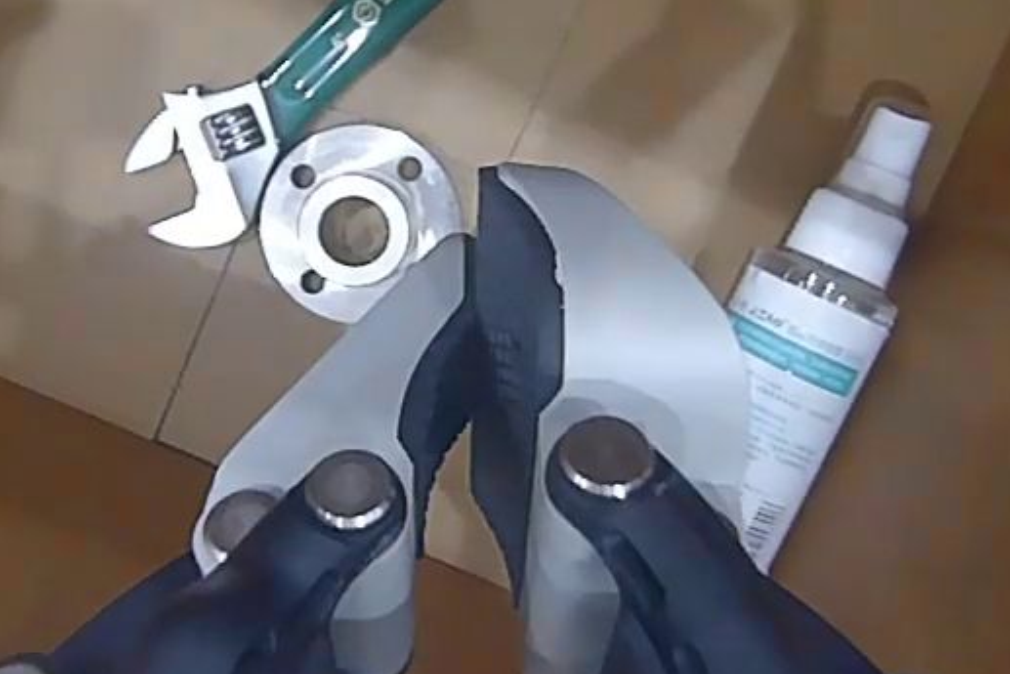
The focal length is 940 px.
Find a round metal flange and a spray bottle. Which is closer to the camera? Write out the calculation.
Round metal flange: at (362, 202), depth ≈ 26.4 cm
Spray bottle: at (813, 317), depth ≈ 22.7 cm
Comparison: 22.7 < 26.4
Closer: spray bottle
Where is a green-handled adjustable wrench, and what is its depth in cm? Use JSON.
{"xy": [233, 137], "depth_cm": 25.5}
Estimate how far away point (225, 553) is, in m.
0.08
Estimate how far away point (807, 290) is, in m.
0.23
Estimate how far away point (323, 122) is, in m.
0.26
